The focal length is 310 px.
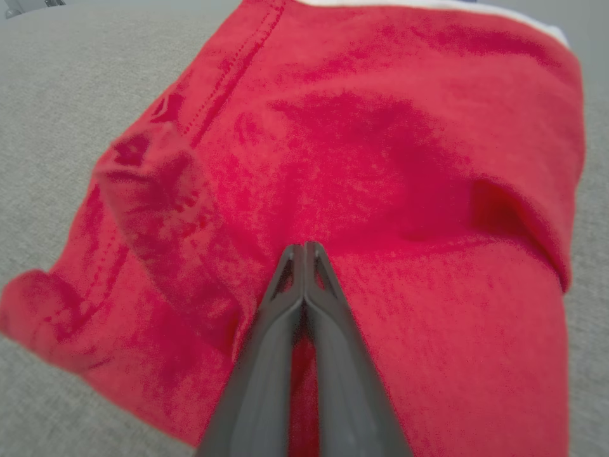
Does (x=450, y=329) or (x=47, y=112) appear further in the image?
(x=47, y=112)

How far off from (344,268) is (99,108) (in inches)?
7.63

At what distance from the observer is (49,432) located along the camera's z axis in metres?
0.094

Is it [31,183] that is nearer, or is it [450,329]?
[450,329]

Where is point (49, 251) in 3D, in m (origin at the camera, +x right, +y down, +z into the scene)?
(-0.112, 0.010, 0.132)

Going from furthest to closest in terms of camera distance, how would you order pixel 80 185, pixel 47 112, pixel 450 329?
1. pixel 47 112
2. pixel 80 185
3. pixel 450 329

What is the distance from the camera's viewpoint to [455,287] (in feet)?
0.338

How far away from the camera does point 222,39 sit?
133 mm

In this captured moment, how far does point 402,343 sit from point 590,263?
85mm

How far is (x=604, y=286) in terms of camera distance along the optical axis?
0.114 metres

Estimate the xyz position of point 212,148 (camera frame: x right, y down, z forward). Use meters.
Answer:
(-0.036, -0.031, 0.122)

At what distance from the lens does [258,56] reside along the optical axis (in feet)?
0.432

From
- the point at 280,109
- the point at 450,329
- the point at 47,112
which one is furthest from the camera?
the point at 47,112

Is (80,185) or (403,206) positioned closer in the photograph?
(403,206)

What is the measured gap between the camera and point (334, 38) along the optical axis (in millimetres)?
126

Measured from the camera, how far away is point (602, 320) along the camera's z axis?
106 mm

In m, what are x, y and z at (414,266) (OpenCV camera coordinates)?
(0.037, 0.013, 0.108)

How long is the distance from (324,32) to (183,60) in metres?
0.149

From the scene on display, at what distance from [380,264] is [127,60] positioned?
25.2cm

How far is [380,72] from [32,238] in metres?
0.168

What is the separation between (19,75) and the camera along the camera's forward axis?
0.777 ft

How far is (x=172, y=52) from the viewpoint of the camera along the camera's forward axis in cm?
24.1

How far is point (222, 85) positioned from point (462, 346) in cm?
12.8
